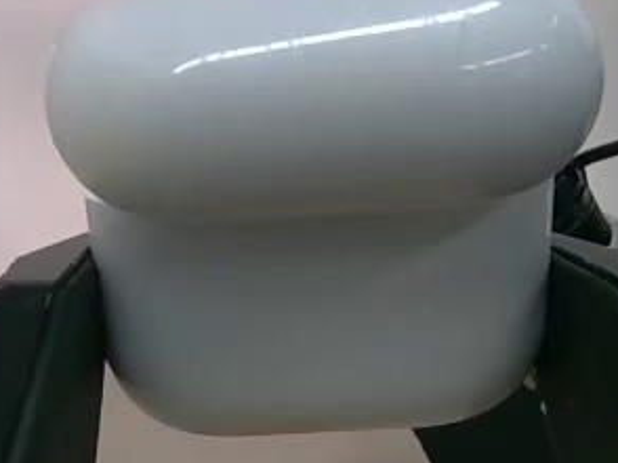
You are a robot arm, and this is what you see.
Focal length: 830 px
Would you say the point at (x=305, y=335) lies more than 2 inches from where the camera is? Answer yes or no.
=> yes
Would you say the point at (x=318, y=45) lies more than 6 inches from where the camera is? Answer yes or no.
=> no
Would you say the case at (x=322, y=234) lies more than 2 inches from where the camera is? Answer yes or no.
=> yes
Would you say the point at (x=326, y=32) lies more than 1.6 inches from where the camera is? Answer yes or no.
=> yes
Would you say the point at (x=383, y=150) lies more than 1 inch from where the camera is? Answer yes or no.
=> yes
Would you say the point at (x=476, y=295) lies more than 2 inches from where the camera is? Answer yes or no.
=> yes
